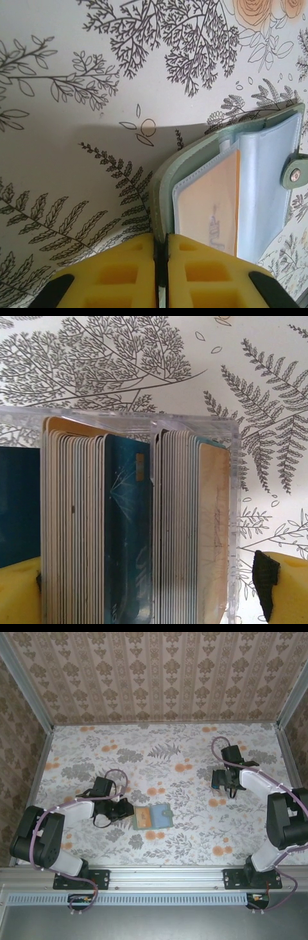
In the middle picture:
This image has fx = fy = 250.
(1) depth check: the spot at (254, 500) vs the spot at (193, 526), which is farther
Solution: spot at (254, 500)
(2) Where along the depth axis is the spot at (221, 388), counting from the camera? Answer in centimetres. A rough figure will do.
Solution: 14
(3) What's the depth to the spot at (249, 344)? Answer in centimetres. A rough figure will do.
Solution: 14
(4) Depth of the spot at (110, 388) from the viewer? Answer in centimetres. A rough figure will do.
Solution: 14
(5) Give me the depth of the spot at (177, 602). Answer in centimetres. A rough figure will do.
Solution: 9
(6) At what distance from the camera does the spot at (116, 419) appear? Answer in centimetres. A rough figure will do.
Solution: 15
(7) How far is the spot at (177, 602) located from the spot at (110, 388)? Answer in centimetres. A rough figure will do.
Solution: 11
